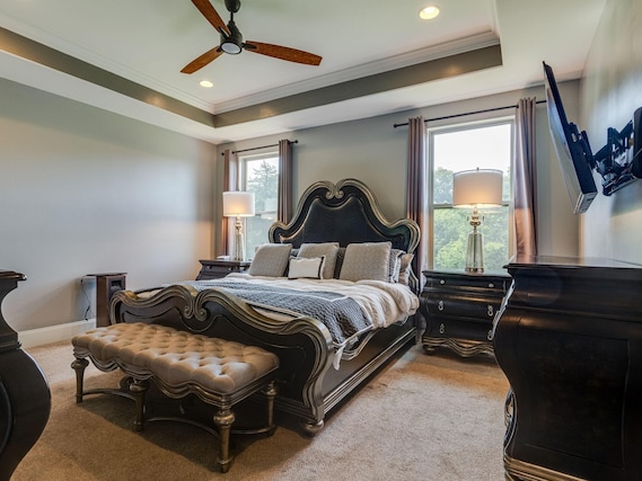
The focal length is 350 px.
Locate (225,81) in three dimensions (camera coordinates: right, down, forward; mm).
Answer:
(-1142, -1891, 4140)

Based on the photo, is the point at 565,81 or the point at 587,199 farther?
the point at 565,81

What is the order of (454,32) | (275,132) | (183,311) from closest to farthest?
(183,311), (454,32), (275,132)

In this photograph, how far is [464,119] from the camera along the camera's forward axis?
3933mm

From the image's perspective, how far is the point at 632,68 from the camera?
1.72 metres

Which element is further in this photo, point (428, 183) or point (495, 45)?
point (428, 183)

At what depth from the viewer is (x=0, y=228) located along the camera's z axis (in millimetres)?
3376

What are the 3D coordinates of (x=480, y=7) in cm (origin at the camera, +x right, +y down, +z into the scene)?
(127, -186, 282)

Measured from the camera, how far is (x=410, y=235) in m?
3.96

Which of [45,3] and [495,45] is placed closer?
[45,3]

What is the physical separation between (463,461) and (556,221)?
2664 mm

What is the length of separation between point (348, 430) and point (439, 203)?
2900 mm

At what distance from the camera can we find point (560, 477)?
140 centimetres

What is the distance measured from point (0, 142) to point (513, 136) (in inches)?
204

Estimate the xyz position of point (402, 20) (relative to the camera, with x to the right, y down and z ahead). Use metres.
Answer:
(0.69, -1.87, 2.99)

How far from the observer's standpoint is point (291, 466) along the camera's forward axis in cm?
171

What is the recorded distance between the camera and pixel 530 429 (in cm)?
146

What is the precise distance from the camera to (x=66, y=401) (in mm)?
2333

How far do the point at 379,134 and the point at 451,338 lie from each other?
8.35ft

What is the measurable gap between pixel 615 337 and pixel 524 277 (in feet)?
1.18

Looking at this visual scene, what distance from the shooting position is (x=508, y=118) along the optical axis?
377 cm

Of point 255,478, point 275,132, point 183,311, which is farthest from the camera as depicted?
point 275,132

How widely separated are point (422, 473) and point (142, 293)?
2303 mm
